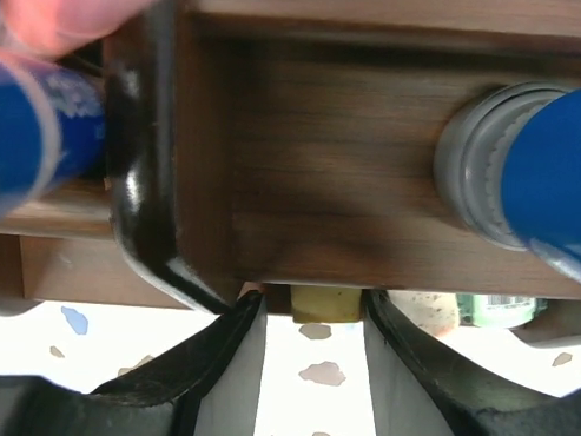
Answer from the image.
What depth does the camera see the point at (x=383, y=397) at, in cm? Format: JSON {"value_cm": 10.6}
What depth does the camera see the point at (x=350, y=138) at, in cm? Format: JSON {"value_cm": 10.2}
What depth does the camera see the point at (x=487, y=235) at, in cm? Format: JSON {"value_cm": 8.8}
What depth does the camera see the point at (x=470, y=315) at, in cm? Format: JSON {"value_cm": 13.7}
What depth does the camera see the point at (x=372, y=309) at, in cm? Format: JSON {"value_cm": 12.5}
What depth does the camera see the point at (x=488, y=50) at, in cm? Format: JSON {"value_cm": 6.4}
